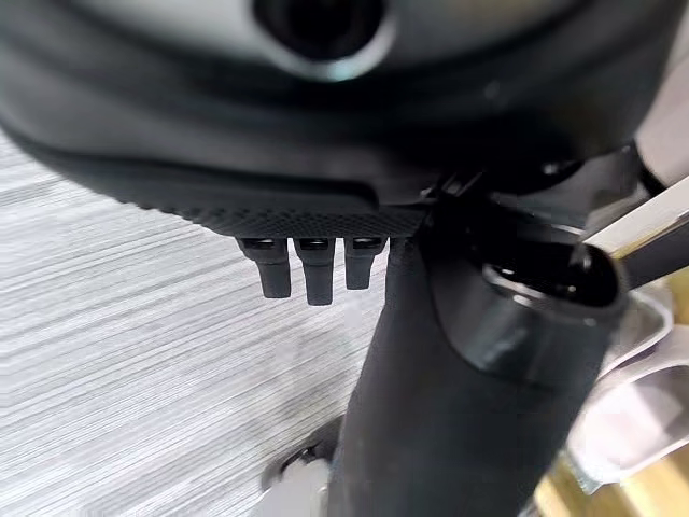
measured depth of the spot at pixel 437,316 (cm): 6.1
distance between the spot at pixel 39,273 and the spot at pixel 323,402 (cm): 49.8
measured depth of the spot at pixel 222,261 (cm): 58.7
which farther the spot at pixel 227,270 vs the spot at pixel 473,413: spot at pixel 227,270
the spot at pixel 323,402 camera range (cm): 55.9
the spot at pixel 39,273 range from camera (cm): 51.8
